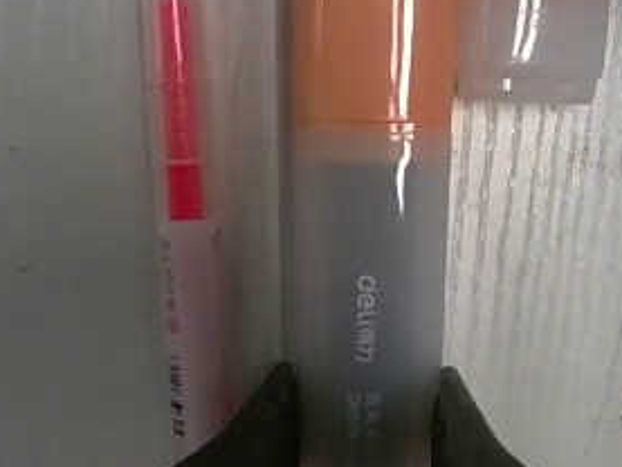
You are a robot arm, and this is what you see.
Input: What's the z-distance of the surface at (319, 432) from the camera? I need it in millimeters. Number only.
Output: 140
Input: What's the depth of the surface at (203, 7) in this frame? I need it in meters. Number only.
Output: 0.140
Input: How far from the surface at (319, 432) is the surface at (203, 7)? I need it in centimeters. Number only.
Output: 6.9
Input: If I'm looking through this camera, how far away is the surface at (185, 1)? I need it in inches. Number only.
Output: 5.4
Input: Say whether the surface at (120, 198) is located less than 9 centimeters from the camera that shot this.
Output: nope
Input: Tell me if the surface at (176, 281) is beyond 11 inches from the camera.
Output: nope
